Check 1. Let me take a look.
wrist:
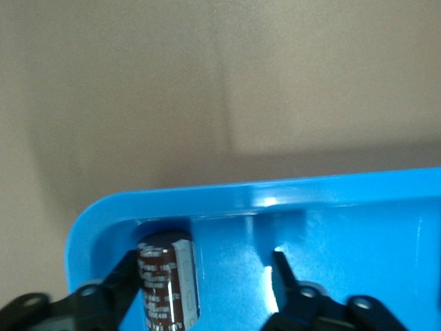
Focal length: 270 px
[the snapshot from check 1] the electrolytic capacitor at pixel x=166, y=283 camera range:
12.6 cm
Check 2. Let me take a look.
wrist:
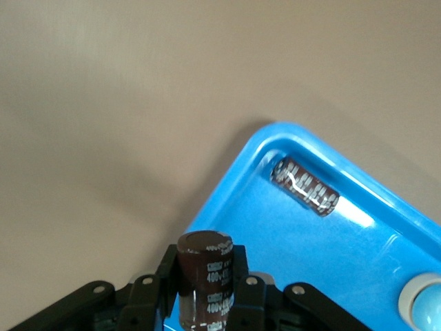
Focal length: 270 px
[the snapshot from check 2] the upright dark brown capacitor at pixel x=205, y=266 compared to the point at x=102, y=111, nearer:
the upright dark brown capacitor at pixel x=205, y=266
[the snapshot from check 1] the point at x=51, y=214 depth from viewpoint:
15.8 cm
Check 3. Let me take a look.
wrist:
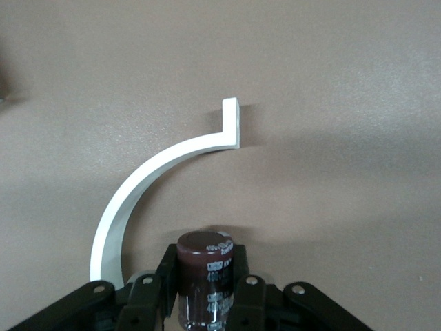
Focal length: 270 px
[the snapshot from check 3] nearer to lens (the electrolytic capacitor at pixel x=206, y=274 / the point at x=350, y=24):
the electrolytic capacitor at pixel x=206, y=274
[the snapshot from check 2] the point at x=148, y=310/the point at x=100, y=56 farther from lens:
the point at x=100, y=56
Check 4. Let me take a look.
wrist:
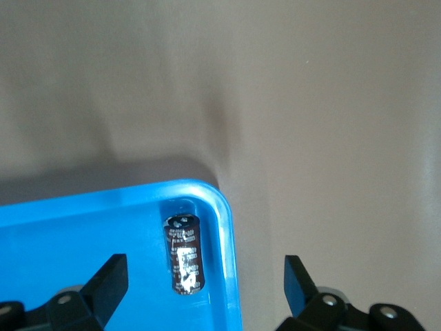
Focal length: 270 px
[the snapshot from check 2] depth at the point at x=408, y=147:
27.1 cm
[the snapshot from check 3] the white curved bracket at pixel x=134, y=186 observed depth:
14.7 cm
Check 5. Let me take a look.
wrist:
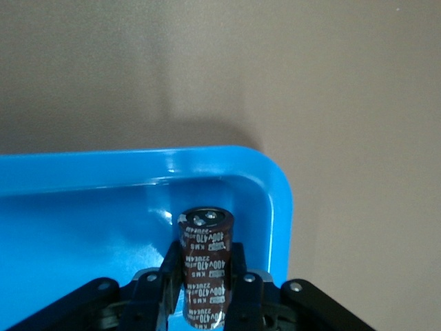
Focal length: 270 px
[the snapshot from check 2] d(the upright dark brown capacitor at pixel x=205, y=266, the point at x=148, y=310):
3.9 cm
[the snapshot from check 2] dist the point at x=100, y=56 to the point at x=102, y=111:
5.0 cm
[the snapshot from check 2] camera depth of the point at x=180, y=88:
25.1 cm
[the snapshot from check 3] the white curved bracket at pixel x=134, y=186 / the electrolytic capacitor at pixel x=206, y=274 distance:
6.1 cm
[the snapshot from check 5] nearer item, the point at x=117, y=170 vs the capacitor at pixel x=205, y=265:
the point at x=117, y=170
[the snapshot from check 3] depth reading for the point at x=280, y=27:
15.6 cm
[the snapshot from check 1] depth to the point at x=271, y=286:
15.7 cm
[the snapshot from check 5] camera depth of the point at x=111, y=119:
13.1 cm
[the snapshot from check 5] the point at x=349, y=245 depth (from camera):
20.3 cm
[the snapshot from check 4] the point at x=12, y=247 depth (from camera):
20.7 cm
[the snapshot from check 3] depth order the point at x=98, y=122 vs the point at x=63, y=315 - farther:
the point at x=98, y=122
